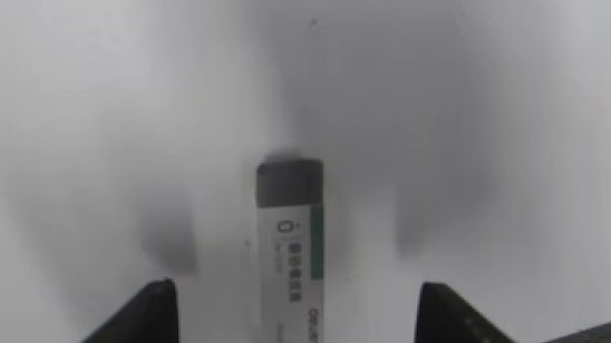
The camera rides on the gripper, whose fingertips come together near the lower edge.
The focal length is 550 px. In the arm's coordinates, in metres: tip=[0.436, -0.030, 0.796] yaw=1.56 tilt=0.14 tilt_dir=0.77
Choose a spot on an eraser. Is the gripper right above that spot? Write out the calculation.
Eraser: at (290, 256)
Where the gripper would land: (288, 289)
Gap right in the image: about 0.000 m
Gap up in the image: about 0.009 m
Image right, in the arm's axes = (cos(yaw), sin(yaw)) = (cos(1.56), sin(1.56)) = (0.011, 1.000)
Image up, in the arm's axes = (-sin(yaw), cos(yaw)) = (-1.000, 0.011)
Move = gap right * image right + gap up * image up = 0.000 * (0.011, 1.000) + 0.009 * (-1.000, 0.011) = (-0.009, 0.000) m
Goal = tip + move = (0.436, -0.030) + (-0.009, 0.000) = (0.427, -0.030) m
Length of the move = sqrt((-0.009)^2 + 0.000^2) = 0.009 m
Lined up (within 0.02 m)? 0.009 < 0.02, so yes
